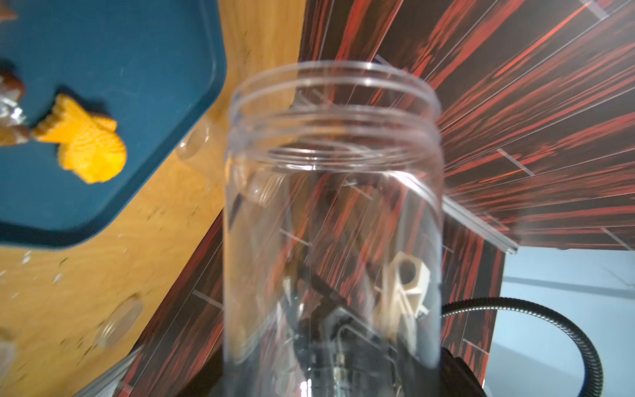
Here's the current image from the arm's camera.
**Question:** What is the distance between the camera and pixel column 200, row 355?
**Answer:** 55.6 centimetres

**Question:** What is the distance between the camera and pixel column 82, row 344?
**Answer:** 28.2 centimetres

**Question:** What is the distance between the camera and pixel column 503, row 69?
**Answer:** 35.2 centimetres

**Question:** What is the distance between the camera and pixel column 479, row 138?
**Answer:** 48.5 centimetres

